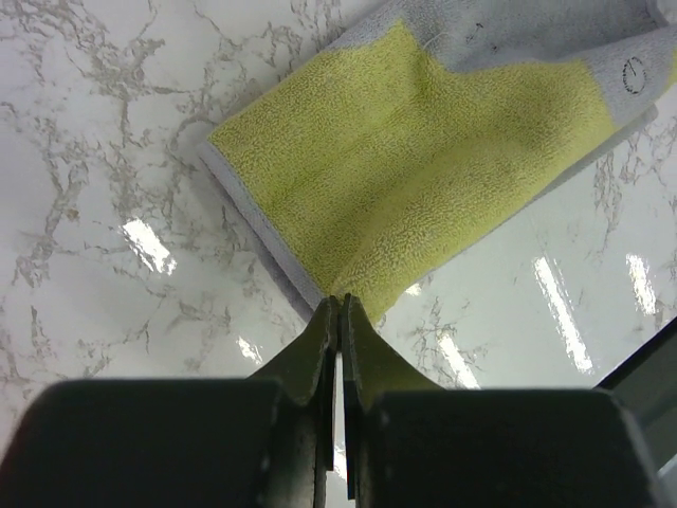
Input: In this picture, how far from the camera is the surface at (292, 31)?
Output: approximately 0.190 m
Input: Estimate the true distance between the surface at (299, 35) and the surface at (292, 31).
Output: approximately 0.004 m
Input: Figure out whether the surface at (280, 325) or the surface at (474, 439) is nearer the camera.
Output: the surface at (474, 439)
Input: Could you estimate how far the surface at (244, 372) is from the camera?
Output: approximately 0.220 m
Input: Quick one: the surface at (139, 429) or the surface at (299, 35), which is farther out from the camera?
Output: the surface at (299, 35)
